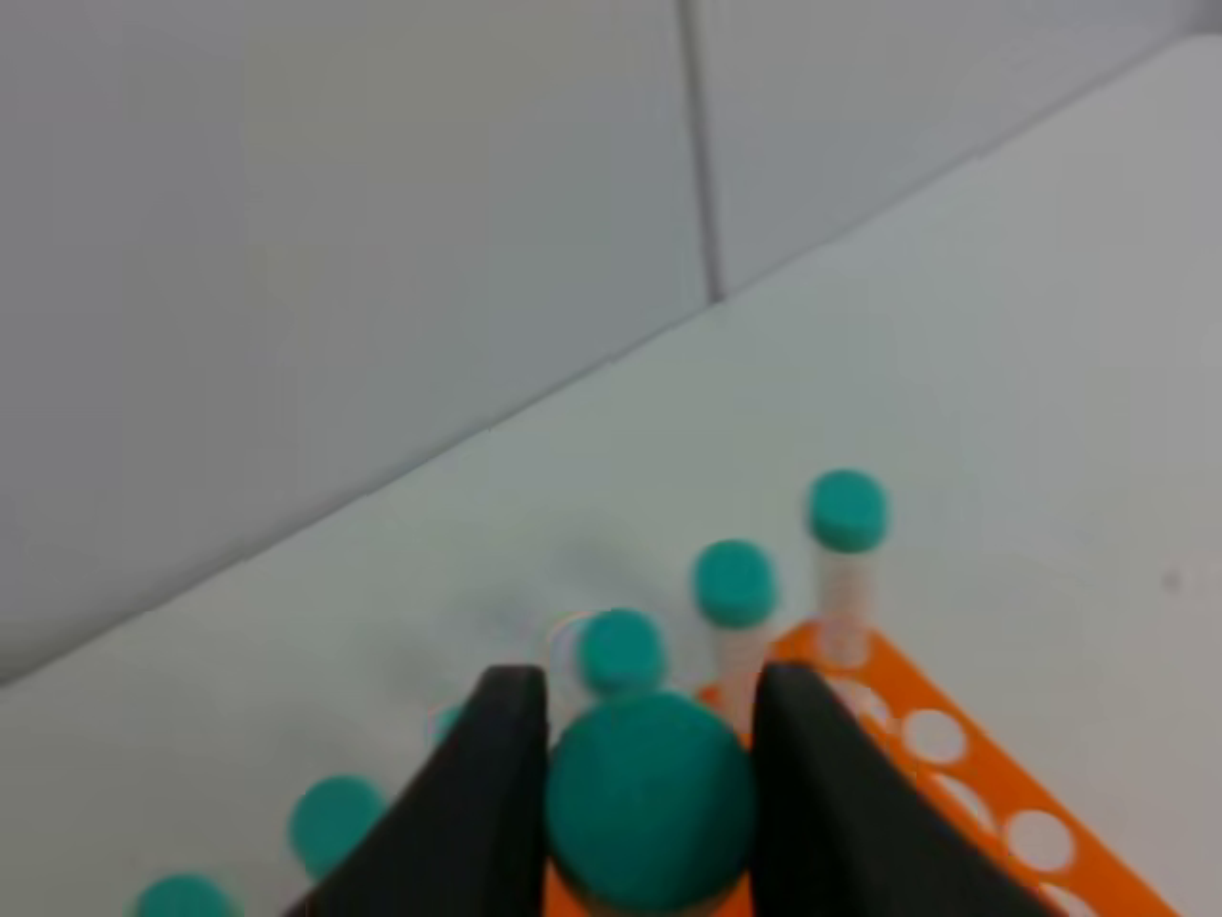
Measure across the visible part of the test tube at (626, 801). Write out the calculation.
Physical size ≈ 2.0 cm
Edges: (547, 801), (755, 801)
Size in the image = 755 - 547 = 208 px
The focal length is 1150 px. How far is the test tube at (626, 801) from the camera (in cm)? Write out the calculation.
Depth = focal length * physical size / size in the image = 1150 * 2.0 / 208 = 11.1 cm
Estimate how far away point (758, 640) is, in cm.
27.3
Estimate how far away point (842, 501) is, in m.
0.281
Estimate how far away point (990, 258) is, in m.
0.545
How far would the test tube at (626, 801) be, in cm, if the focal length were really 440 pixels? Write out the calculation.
Depth = focal length * physical size / size in the image = 440 * 2.0 / 208 = 4.2 cm
